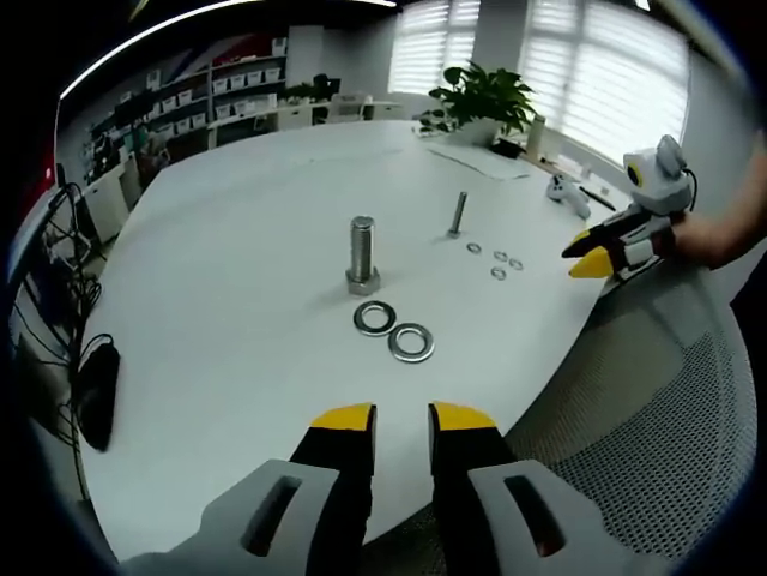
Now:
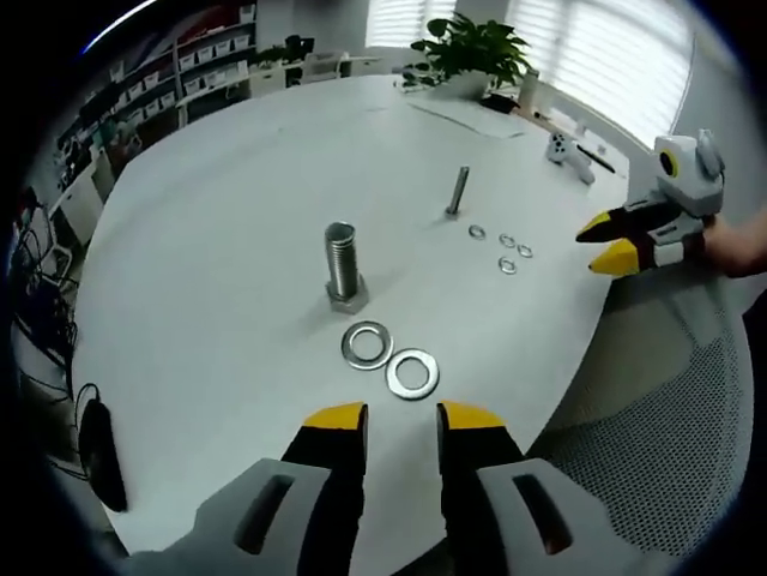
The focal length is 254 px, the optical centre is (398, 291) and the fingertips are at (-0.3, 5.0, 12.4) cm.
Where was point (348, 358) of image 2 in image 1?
[358, 326]
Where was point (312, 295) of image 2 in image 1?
[331, 282]
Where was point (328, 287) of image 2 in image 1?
[348, 272]
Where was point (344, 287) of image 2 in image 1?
[361, 266]
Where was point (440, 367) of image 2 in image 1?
[436, 342]
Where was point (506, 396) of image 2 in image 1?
[492, 385]
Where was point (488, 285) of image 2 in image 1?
[482, 289]
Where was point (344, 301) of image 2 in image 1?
[360, 282]
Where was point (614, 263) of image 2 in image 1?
[590, 267]
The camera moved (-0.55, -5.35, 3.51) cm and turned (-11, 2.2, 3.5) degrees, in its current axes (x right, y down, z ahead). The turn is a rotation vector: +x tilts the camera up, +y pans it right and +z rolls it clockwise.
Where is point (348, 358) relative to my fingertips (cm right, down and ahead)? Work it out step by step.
Same point in image 1: (358, 326)
Lens distortion: small
Without the rotation = (358, 326) rotated by (11, -2.2, -3.5) degrees = (349, 280)
Parallax in y = 280 - 358 = -78 px
Pixels from centre = 280 - 291 = -11 px
Depth = (focal length * move down - pixels from centre * move ahead) / parallax = (254 * (-5.35) - (-11) * 3.51) / (-78) = (-1358.9 - (-38.61)) / (-78) = -1320.29 / (-78) = 16.9 cm
Right of the camera ≈ -3.5 cm
Down from the camera ≈ 4.6 cm
Offset = (right, down, depth) - fingertips = (-3.5, 4.6, 16.9) - (-0.3, 5.0, 12.4) = (-3.2, -0.4, 4.5) cm
Would closing now pinch that exact spot? no
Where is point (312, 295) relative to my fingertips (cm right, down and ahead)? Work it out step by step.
Same point in image 1: (331, 282)
Lens distortion: small
Without the rotation = (331, 282) rotated by (11, -2.2, -3.5) degrees = (317, 236)
Parallax in y = 236 - 295 = -59 px
Pixels from centre = 236 - 291 = -55 px
Depth = (focal length * move down - pixels from centre * move ahead) / parallax = (254 * (-5.35) - (-55) * 3.51) / (-59) = (-1358.9 - (-193.05)) / (-59) = -1165.85 / (-59) = 19.8 cm
Right of the camera ≈ -7.0 cm
Down from the camera ≈ 0.3 cm
Offset = (right, down, depth) - fingertips = (-7.0, 0.3, 19.8) - (-0.3, 5.0, 12.4) = (-6.7, -4.7, 7.4) cm
Would closing now pinch that exact spot? no
